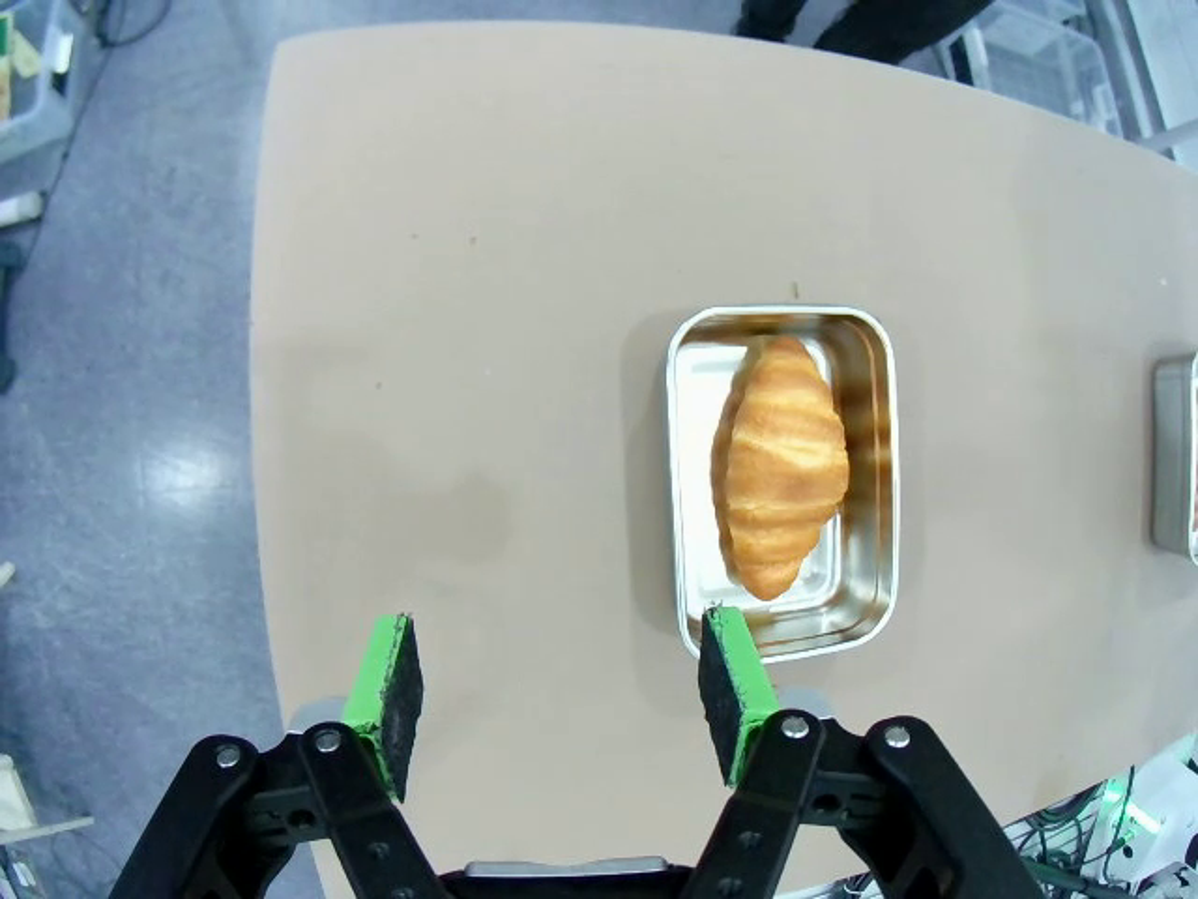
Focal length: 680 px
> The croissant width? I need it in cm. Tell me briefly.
The croissant measures 7.7 cm across.
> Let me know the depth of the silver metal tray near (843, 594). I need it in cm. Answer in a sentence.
From the lens, the silver metal tray near (843, 594) is about 39.4 cm away.
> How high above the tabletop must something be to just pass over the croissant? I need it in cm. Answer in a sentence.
Measured up from the tabletop, the highest point of the croissant is at 4.9 cm.
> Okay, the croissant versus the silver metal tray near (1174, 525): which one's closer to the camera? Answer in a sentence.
In the comparison between the croissant and the silver metal tray near (1174, 525), the closer to the camera is the croissant.
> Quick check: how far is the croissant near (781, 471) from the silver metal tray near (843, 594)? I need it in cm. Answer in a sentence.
Between the croissant near (781, 471) and the silver metal tray near (843, 594), the distance is 10.6 cm.
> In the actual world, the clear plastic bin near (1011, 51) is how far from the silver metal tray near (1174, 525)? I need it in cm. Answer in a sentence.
A straight line from the clear plastic bin near (1011, 51) to the silver metal tray near (1174, 525) would be 161.2 cm long.
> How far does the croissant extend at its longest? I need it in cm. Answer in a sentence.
The estimate for the length of the croissant is 13.5 cm.
